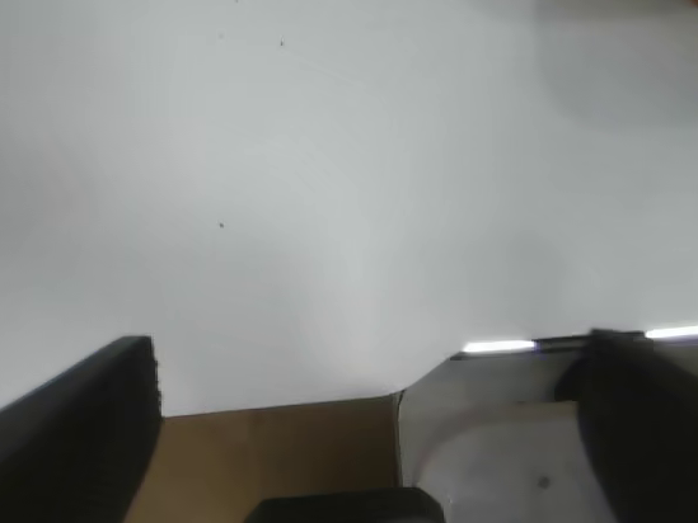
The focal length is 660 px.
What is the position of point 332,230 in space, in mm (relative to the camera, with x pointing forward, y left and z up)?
(335, 8, 16)

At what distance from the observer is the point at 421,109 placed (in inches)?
12.89

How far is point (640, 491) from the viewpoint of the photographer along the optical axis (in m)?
0.10

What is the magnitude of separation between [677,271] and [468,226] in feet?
0.38

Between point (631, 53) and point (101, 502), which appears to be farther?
point (631, 53)

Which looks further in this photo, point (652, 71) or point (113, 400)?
point (652, 71)

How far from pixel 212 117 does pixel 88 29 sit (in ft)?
0.23

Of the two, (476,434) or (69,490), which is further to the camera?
(476,434)

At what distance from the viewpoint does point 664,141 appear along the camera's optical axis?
1.094ft

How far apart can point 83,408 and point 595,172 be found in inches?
11.71

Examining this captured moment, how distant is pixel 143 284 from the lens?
33.7 centimetres

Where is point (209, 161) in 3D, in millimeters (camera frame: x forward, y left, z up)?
(329, 69, 50)

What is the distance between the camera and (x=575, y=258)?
13.40 inches

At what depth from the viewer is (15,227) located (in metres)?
0.33

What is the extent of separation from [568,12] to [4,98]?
0.28m

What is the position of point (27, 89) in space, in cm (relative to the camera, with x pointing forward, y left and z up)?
(32.2, 15.4, 8.3)

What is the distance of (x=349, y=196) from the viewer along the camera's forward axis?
1.092ft

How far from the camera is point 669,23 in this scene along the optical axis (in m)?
0.32

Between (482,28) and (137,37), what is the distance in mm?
168

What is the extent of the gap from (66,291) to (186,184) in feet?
0.26

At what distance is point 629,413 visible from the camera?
0.10m
